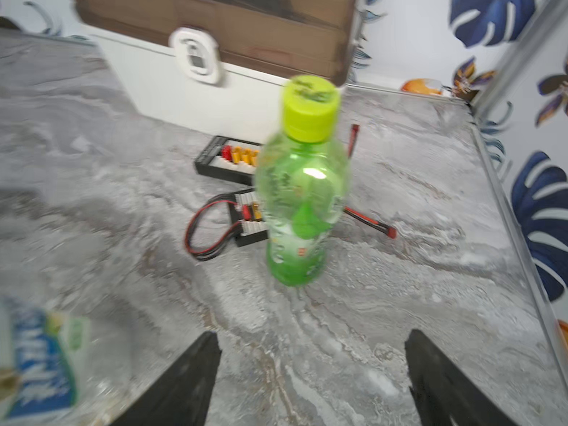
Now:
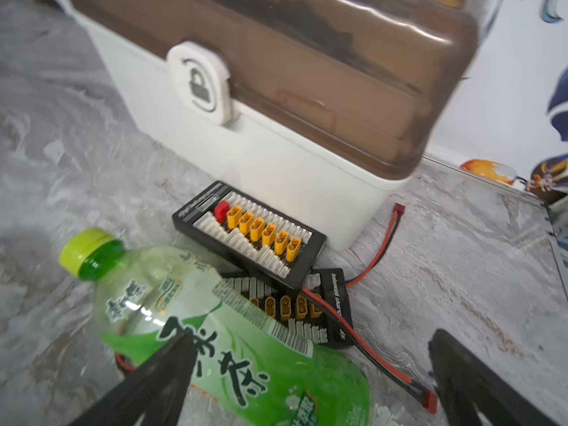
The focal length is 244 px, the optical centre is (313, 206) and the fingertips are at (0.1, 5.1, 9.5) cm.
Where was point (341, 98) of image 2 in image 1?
[292, 42]
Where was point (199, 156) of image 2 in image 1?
[198, 119]
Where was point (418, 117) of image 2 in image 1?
[340, 43]
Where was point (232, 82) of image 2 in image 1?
[219, 49]
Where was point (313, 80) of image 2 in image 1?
[272, 34]
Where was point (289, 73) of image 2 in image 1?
[256, 34]
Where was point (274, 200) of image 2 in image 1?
[262, 137]
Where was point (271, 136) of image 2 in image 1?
[252, 82]
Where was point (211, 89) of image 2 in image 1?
[206, 57]
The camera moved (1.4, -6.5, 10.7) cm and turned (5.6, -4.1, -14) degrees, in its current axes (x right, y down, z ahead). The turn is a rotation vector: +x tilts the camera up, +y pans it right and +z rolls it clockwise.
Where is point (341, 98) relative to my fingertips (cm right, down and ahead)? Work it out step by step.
Same point in image 1: (292, 42)
Lens distortion: small, but non-square pixels can throw off triangulation
Depth: about 15.3 cm
Right of the camera: about 1.7 cm
Down from the camera: about -6.4 cm
Offset = (right, down, depth) - fingertips = (1.7, -6.4, 15.3) - (0.1, 5.1, 9.5) = (1.6, -11.5, 5.8) cm
Between the fingers? no
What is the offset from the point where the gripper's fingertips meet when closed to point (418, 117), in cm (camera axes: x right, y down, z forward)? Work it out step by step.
Same point in image 1: (340, 43)
Lens distortion: small, but non-square pixels can throw off triangulation
Depth: about 14.3 cm
Right of the camera: about 6.2 cm
Down from the camera: about -4.9 cm
Offset = (right, down, depth) - fingertips = (6.2, -4.9, 14.3) - (0.1, 5.1, 9.5) = (6.1, -10.0, 4.8) cm
Between the fingers? no
